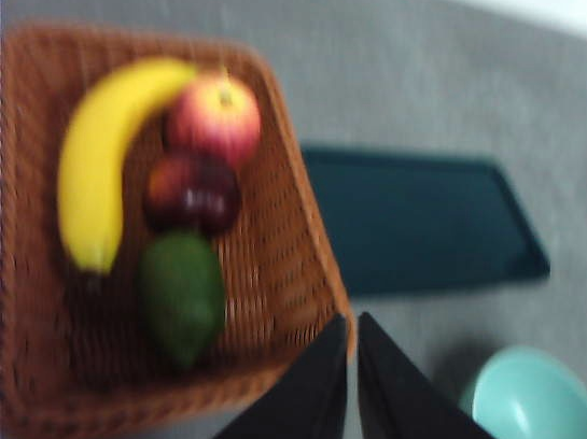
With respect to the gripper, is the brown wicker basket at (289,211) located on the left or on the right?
left
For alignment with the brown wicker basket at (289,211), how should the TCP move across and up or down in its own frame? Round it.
left by 5 centimeters, down by 6 centimeters
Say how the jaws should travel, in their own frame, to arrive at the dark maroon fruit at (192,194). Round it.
left by 11 centimeters, down by 3 centimeters, forward by 20 centimeters
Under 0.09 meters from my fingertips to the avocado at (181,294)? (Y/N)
N
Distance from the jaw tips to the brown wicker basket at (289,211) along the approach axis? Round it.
24 centimeters
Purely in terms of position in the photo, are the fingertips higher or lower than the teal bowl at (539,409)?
higher
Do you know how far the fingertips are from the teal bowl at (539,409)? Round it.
34 centimeters
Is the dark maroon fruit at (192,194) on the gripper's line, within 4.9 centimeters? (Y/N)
N
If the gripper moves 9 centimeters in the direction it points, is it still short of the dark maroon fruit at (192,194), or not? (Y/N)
Y
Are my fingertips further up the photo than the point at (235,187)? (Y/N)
N
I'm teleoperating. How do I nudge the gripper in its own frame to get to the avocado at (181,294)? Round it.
left by 10 centimeters, down by 8 centimeters, forward by 15 centimeters
